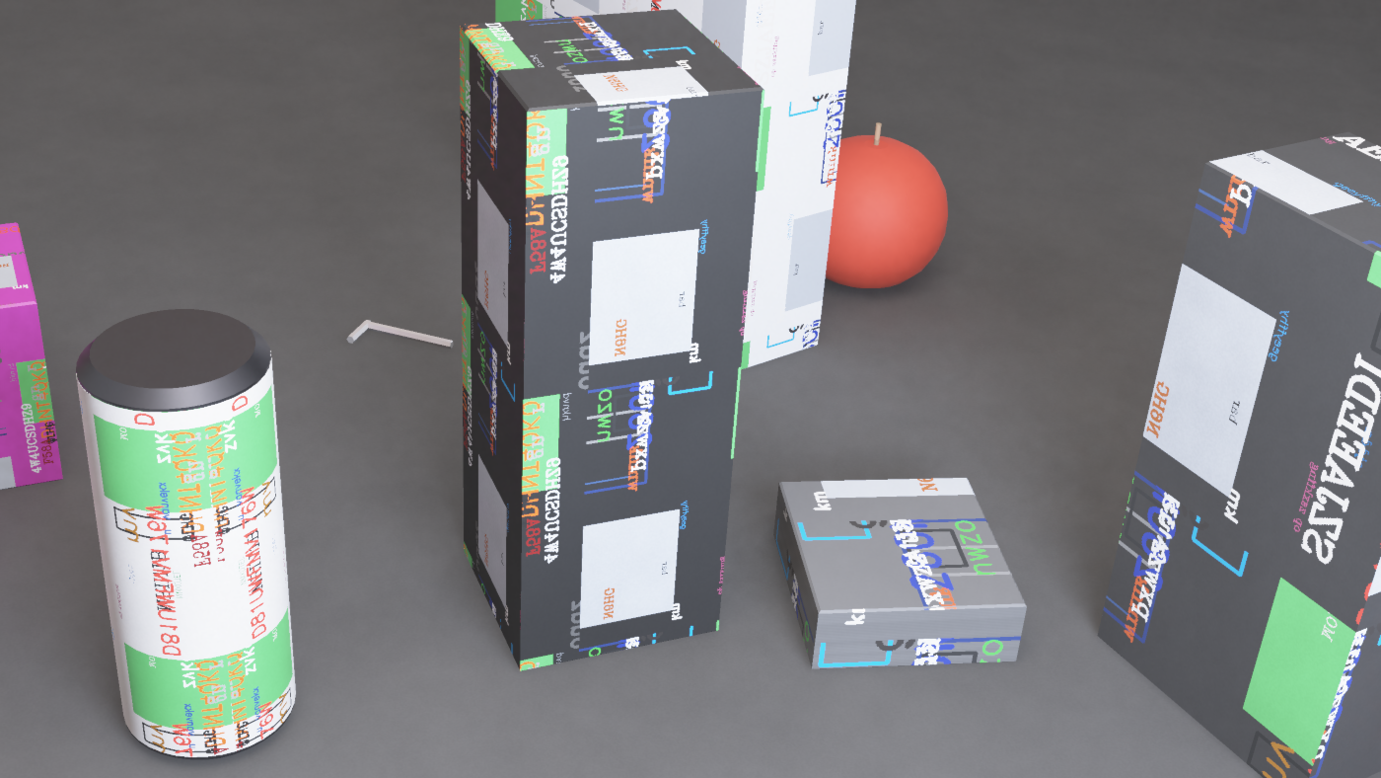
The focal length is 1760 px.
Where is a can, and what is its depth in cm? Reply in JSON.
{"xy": [190, 528], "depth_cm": 49.5}
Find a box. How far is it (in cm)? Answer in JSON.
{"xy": [896, 574], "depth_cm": 60.5}
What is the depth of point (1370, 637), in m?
0.523
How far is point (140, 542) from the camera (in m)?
0.497
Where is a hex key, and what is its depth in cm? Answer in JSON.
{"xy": [399, 334], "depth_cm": 77.3}
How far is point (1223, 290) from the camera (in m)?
0.533
